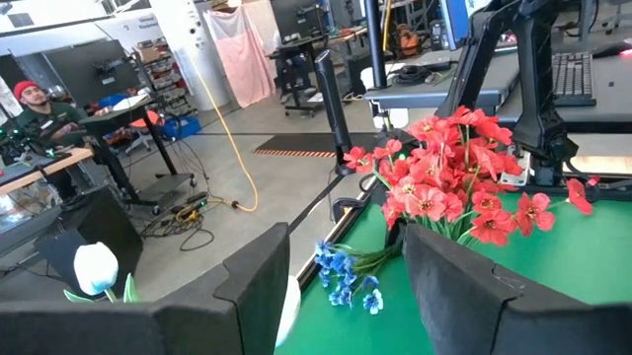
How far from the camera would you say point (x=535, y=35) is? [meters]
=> 0.507 meters from the camera.
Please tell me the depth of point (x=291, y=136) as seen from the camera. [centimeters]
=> Point (x=291, y=136) sits about 405.3 centimeters away.
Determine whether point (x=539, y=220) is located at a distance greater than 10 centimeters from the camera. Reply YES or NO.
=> YES.
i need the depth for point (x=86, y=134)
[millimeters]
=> Roughly 2739 millimeters from the viewpoint.
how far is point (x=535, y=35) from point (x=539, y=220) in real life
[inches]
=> Roughly 15.8 inches in a straight line.
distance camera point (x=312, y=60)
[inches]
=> 181.9 inches from the camera.
